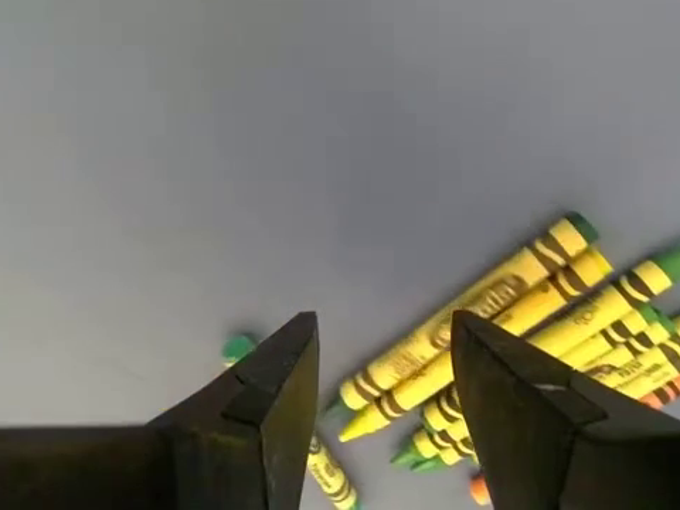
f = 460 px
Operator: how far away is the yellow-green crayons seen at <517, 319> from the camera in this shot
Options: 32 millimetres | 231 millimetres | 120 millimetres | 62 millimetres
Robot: 120 millimetres
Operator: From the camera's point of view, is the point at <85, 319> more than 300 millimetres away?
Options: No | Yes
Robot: No
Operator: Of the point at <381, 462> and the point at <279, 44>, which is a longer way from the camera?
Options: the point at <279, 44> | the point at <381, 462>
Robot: the point at <381, 462>
